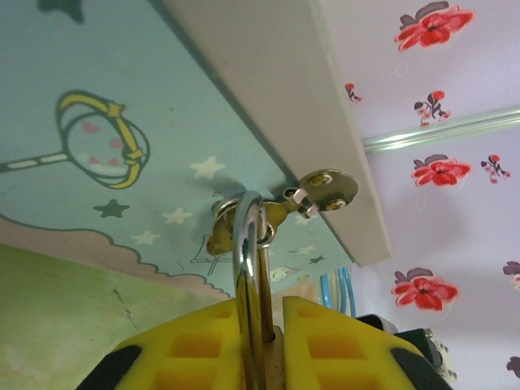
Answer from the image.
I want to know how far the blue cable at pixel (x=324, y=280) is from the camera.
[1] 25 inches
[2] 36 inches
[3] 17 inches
[3]
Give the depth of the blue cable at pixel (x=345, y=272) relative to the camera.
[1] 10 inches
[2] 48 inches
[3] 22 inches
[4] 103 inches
[3]
